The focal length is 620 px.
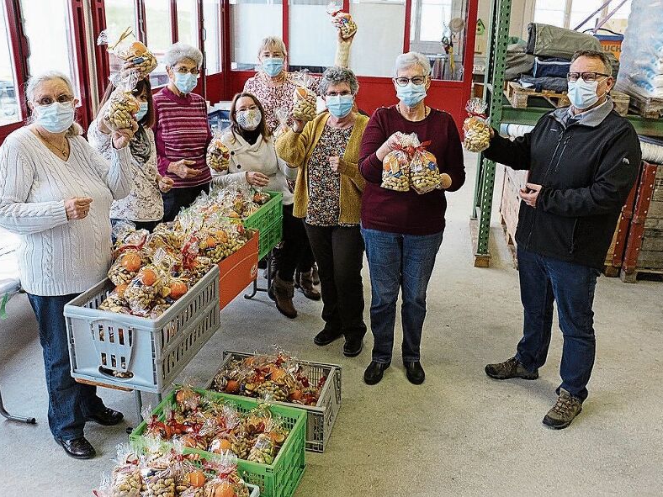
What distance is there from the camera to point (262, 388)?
2.63m

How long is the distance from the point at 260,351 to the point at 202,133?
1.25 m

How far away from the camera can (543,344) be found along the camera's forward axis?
3061mm

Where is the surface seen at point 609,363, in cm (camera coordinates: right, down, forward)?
(152, 63, 337)

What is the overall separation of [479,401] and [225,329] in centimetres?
153

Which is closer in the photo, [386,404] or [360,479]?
[360,479]

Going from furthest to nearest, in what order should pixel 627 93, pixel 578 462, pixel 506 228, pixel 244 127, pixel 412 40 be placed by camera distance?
pixel 412 40
pixel 506 228
pixel 627 93
pixel 244 127
pixel 578 462

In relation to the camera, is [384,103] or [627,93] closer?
[627,93]

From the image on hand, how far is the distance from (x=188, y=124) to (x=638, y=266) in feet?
11.0

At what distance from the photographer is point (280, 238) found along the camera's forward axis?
3744mm

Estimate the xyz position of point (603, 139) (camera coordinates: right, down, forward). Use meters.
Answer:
(1.09, -0.44, 2.47)

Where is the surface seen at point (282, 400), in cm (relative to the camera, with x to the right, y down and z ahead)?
(-21, 64, 261)

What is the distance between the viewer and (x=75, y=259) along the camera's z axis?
89.3 inches

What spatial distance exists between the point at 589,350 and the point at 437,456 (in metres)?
0.83

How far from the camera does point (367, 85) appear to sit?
907 centimetres

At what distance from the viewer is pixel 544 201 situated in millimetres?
2576

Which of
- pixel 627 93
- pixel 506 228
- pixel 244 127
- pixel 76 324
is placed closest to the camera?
pixel 76 324

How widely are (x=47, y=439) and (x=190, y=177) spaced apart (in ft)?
4.83

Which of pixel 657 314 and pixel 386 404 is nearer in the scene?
pixel 386 404

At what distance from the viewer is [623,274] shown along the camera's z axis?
178 inches

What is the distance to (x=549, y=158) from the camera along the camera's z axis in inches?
104

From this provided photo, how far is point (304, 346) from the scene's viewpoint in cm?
348

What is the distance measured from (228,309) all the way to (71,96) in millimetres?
1956
